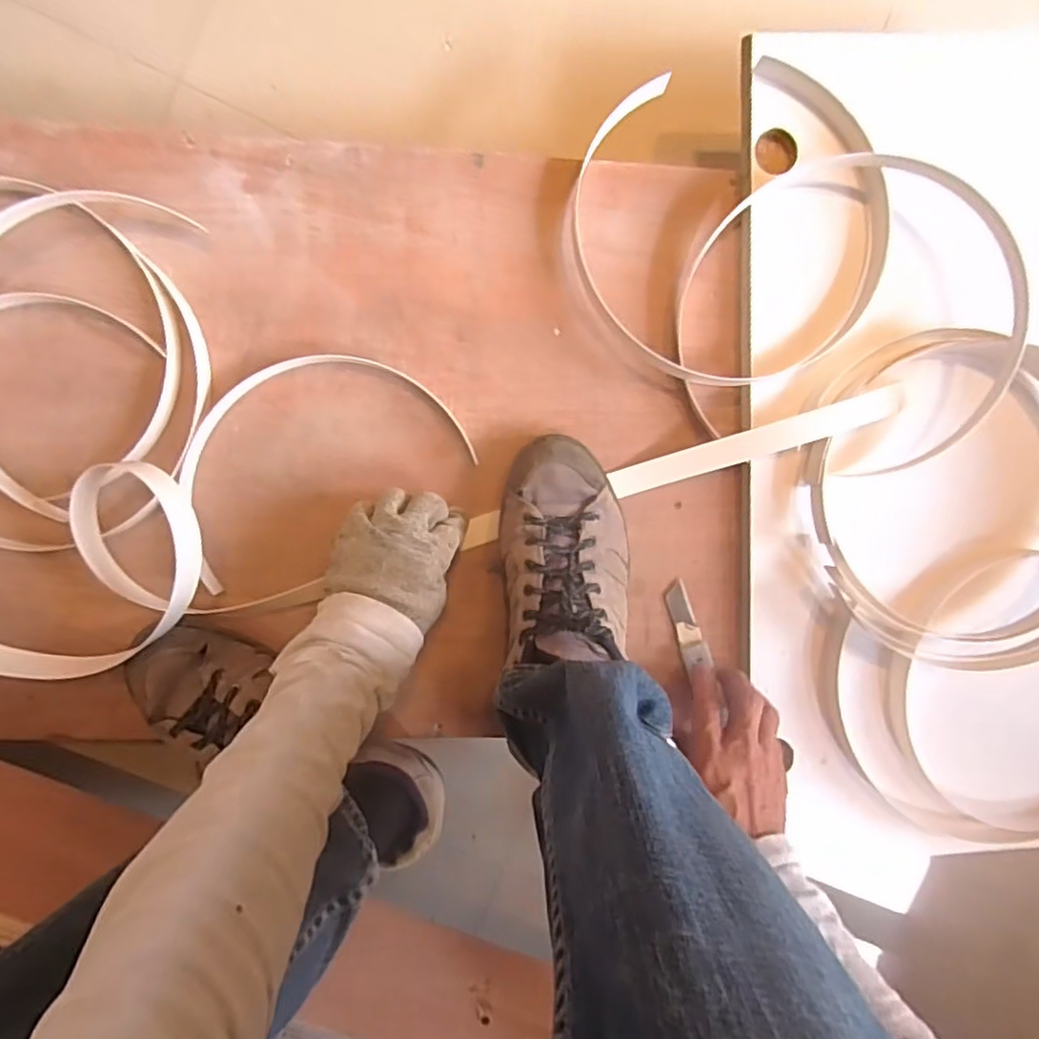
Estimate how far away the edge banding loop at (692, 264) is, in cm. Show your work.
Endpoints: (671, 74), (671, 378)
Actual size ~ 24.4 cm
Size in pixels = 378 - 74 = 304 px
Focal length ~ 640 px
Depth = focal length * actual size / size in pixels = 640 * 24.4 / 304 = 51.4 cm
